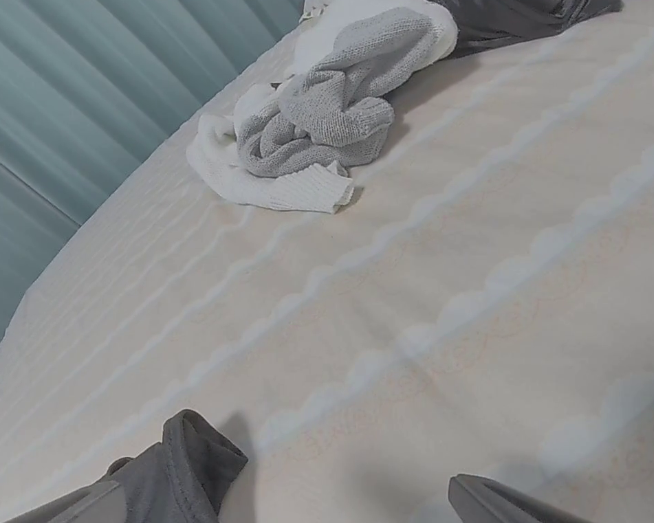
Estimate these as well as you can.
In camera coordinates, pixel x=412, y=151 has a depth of 275 millimetres.
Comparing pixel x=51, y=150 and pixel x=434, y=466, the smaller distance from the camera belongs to pixel x=434, y=466.
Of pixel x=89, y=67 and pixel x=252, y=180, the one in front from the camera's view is pixel x=252, y=180.
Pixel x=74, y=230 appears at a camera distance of 1464 millimetres.
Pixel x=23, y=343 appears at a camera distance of 687 millimetres.
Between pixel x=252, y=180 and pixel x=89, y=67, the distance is 1372 millimetres.
